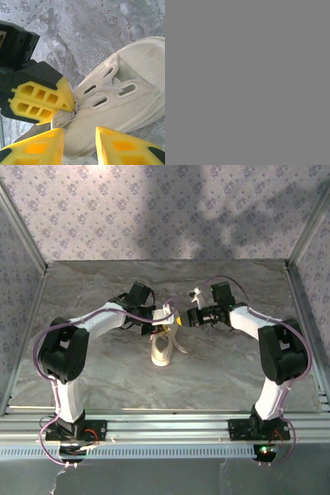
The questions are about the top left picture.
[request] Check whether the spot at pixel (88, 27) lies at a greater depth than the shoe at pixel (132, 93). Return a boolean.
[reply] True
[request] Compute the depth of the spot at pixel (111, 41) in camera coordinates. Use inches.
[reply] Approximately 9.6 inches.
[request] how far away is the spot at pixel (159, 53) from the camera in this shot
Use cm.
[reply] Approximately 13.2 centimetres.
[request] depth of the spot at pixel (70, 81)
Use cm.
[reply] Approximately 27.9 centimetres.
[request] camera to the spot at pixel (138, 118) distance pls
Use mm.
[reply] Approximately 136 millimetres.
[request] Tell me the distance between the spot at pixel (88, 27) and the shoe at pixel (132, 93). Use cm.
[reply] Approximately 21.6 centimetres.
